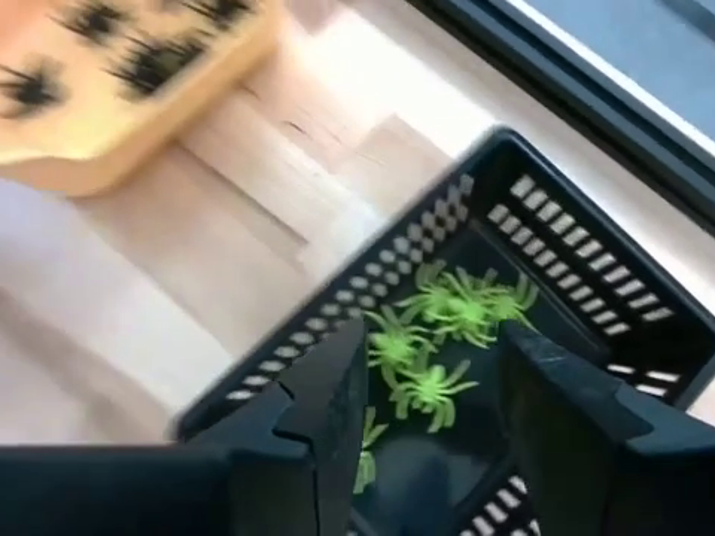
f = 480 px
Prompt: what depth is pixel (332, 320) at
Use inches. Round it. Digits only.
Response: 7

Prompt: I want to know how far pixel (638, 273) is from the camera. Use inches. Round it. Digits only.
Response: 7

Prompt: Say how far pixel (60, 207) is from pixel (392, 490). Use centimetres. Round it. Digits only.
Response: 19

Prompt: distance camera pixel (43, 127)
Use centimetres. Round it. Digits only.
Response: 23

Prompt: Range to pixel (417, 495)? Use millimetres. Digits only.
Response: 191

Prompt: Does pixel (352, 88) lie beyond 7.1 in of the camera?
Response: Yes

